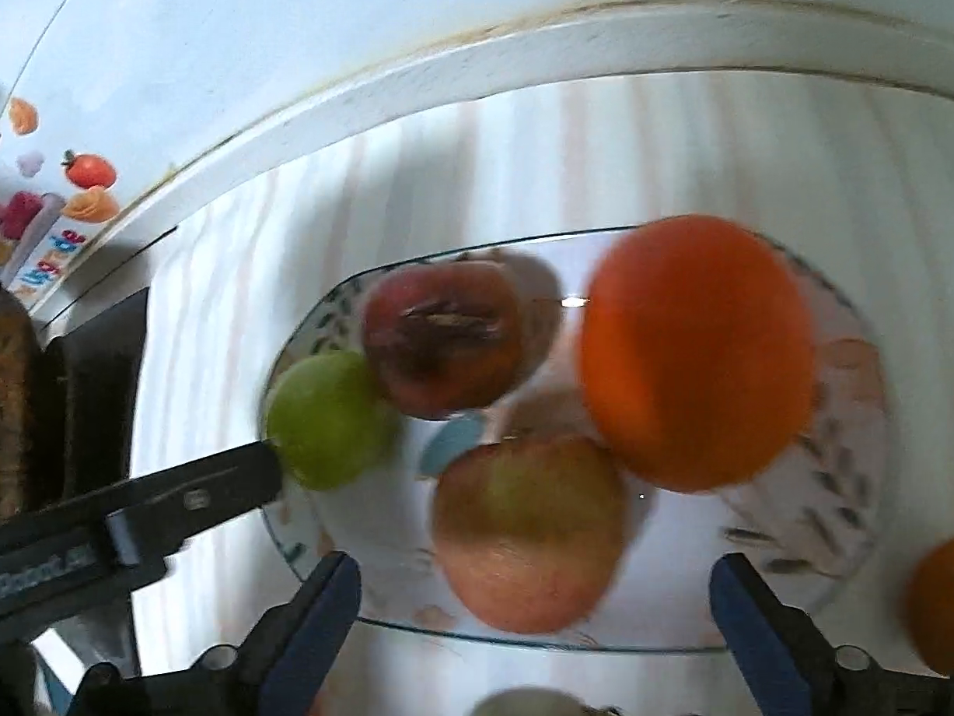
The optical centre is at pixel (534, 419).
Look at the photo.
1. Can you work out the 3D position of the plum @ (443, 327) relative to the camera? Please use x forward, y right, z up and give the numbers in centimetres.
[14.7, -2.8, 3.1]
